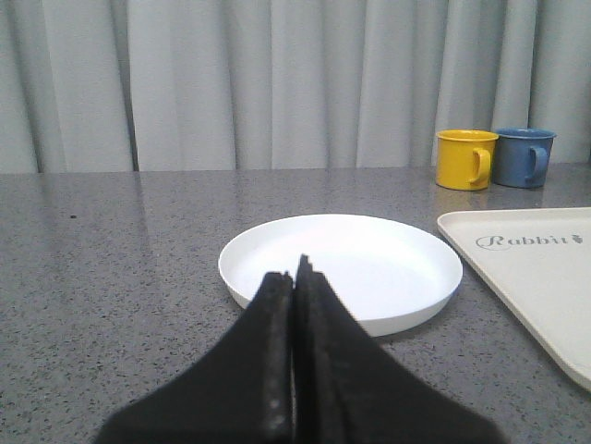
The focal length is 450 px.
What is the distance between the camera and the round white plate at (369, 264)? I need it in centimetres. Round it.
39 centimetres
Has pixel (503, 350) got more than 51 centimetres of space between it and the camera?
nope
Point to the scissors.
scissors not visible
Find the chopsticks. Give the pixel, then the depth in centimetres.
not in this picture
